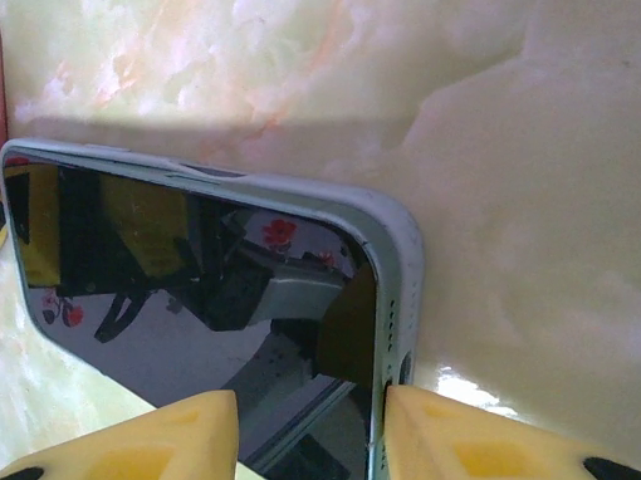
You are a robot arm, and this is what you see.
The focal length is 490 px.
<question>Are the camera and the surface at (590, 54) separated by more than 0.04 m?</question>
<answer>yep</answer>
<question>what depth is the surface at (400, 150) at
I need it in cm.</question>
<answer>~10 cm</answer>
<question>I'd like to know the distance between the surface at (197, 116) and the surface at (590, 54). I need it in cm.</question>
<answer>~9 cm</answer>
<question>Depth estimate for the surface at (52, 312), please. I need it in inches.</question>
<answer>~7 in</answer>
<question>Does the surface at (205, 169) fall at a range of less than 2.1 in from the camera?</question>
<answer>nope</answer>
